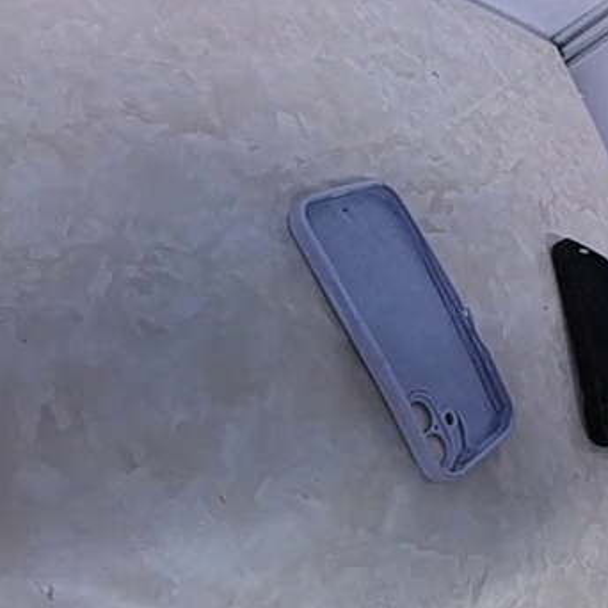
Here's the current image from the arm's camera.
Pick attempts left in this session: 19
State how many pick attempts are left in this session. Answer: 19 pick attempts
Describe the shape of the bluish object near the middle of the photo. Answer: Rectangular with rounded corners
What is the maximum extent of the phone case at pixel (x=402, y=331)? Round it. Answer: ~6 in.
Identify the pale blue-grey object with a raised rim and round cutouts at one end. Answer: It is an empty phone case lying with its inside facing up.
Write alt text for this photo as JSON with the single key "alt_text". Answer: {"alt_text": "An empty blue-grey phone case on a mottled pale surface, with a black object partly visible at the right edge."}
